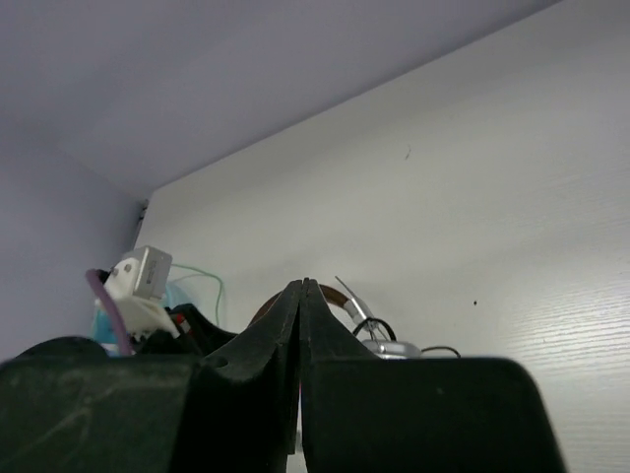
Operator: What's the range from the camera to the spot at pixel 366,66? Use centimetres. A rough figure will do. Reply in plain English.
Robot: Looking through the camera, the spot at pixel 366,66 is about 66 cm away.
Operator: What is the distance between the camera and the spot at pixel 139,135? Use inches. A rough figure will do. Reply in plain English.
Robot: Measured from the camera, the spot at pixel 139,135 is 32 in away.
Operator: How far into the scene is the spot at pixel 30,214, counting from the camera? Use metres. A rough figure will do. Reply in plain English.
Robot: The spot at pixel 30,214 is at a depth of 0.77 m.
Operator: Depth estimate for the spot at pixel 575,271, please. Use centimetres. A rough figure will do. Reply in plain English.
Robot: The camera is separated from the spot at pixel 575,271 by 37 cm.
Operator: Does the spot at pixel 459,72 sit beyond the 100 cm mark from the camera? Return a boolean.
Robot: False
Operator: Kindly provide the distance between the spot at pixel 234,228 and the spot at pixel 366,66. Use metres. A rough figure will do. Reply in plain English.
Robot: The Euclidean distance from the spot at pixel 234,228 to the spot at pixel 366,66 measures 0.36 m.
